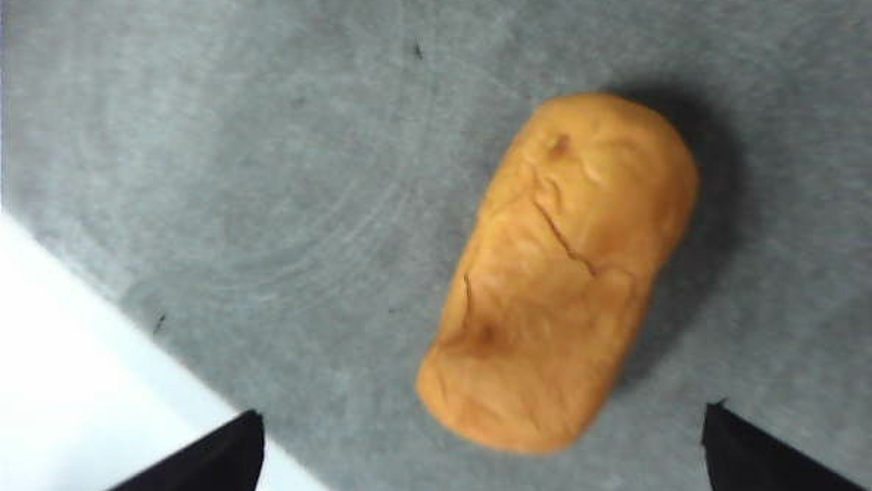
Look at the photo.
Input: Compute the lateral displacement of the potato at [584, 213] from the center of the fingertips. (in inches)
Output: Roughly 0.8 inches right for the potato at [584, 213].
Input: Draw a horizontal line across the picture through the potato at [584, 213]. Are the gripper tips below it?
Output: Yes.
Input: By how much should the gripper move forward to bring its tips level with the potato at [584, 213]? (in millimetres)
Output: Approximately 35 millimetres.
